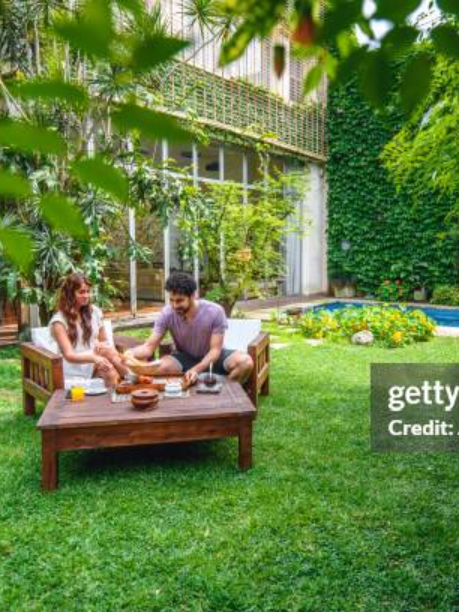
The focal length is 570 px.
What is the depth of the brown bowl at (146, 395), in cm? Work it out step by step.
Endpoints: (131, 394), (159, 395)
Actual span ≈ 16.4 cm
Apparent span = √((159 − 131)² + (395 − 394)²) = 28 px
Depth = focal length × actual span / apparent span = 570 × 16.4 / 28 = 333.9 cm
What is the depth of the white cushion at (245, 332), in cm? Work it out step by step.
Endpoints: (225, 333), (260, 333)
Actual span ≈ 32.9 cm
Apparent span = 260 − 225 = 35 px
Depth = focal length × actual span / apparent span = 570 × 32.9 / 35 = 535.8 cm
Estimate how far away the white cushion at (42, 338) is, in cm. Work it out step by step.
Endpoints: (40, 326), (52, 353)
Actual span ≈ 23.5 cm
Apparent span = √((52 − 40)² + (353 − 326)²) = 30 px
Depth = focal length × actual span / apparent span = 570 × 23.5 / 30 = 446.5 cm
